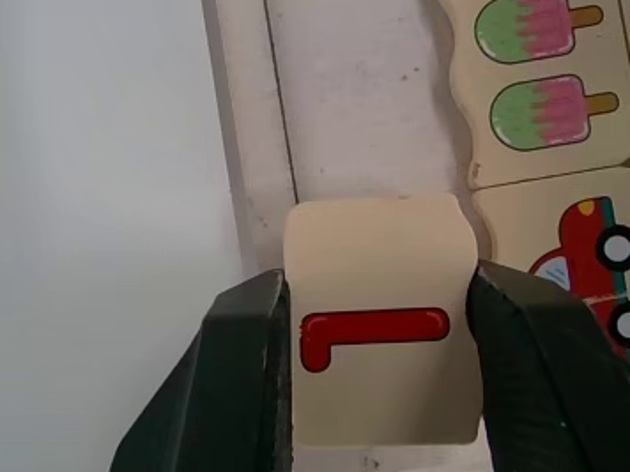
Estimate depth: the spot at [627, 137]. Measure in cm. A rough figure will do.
about 11 cm
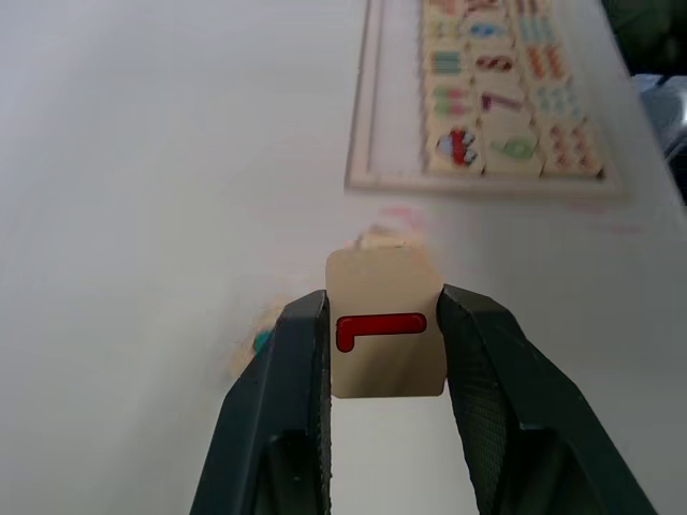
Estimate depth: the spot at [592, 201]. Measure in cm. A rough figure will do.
about 20 cm
